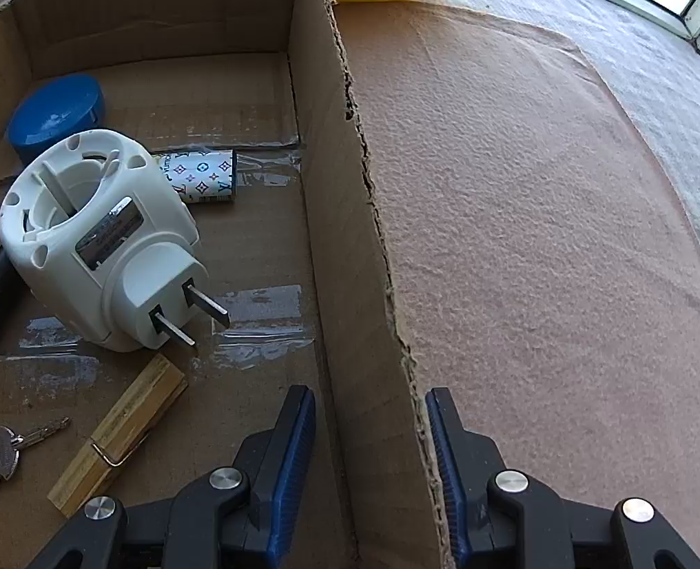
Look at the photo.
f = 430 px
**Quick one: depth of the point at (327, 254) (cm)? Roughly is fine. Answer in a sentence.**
The range from the camera to the point at (327, 254) is 13 cm.

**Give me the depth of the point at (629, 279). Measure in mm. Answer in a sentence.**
The point at (629, 279) lies at roughly 180 mm from the camera.

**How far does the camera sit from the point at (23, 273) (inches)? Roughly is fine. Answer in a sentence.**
Along the camera's viewing axis, the point at (23, 273) is 3 in out.

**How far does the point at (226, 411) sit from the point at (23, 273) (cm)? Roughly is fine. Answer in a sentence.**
Taking depth into account, the point at (23, 273) and the point at (226, 411) are 7 cm apart.

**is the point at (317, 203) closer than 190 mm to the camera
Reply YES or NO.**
YES.

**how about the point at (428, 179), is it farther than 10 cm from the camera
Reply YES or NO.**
YES.

